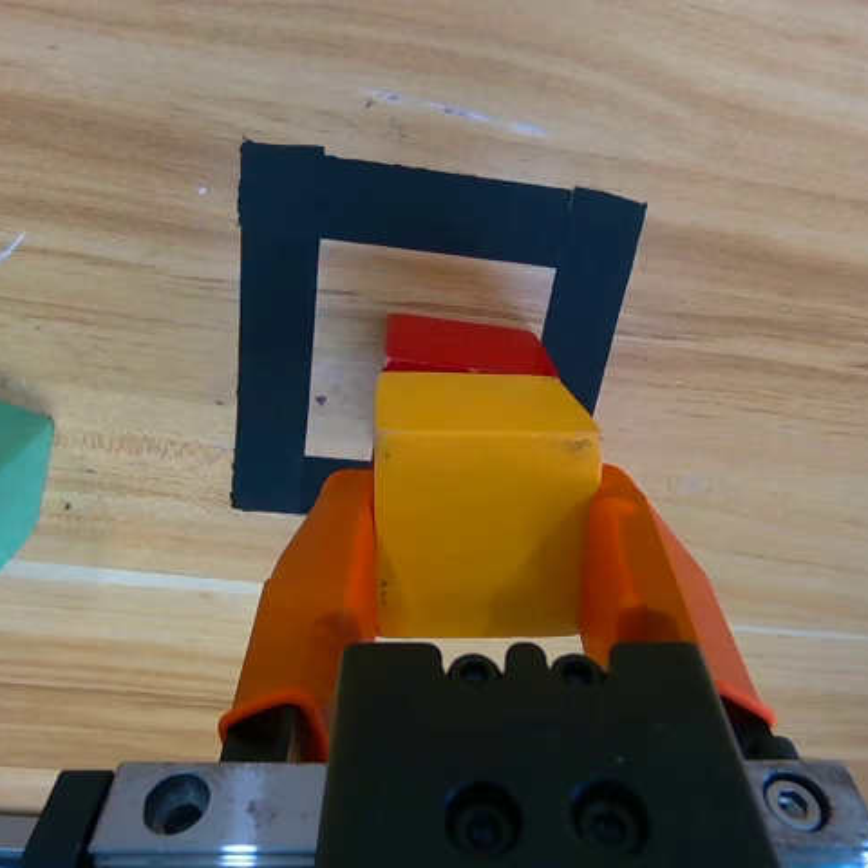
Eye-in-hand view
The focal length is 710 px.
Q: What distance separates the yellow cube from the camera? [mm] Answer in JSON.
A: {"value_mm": 122}
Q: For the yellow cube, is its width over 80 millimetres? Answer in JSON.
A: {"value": false}
